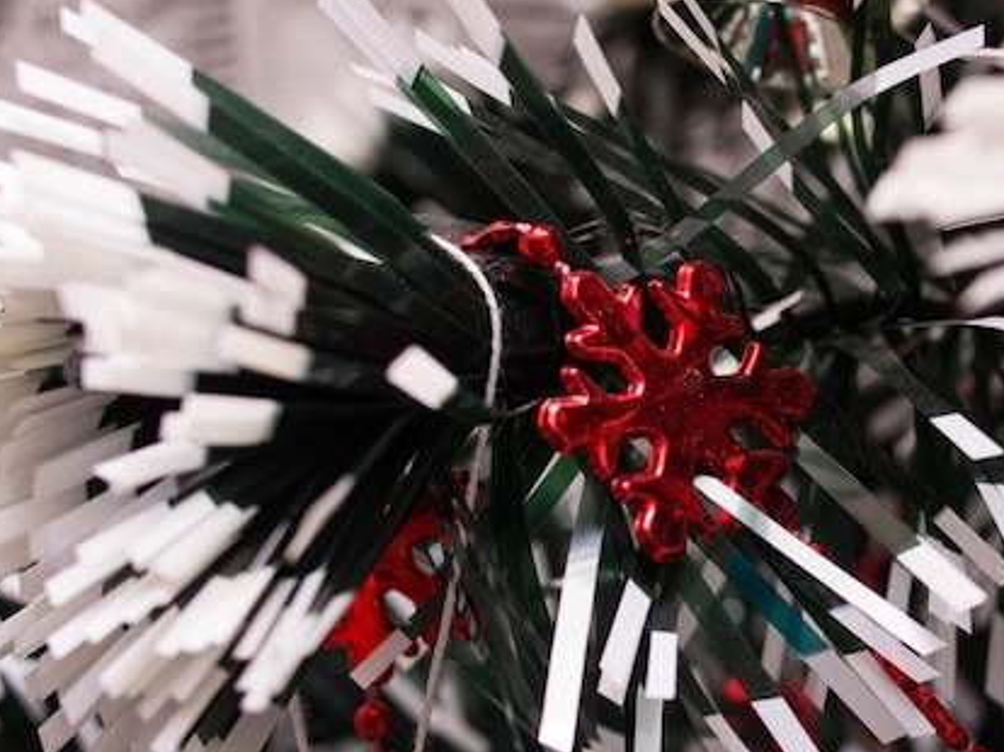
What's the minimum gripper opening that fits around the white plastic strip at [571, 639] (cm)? 0.3 cm.
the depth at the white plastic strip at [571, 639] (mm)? 200 mm.
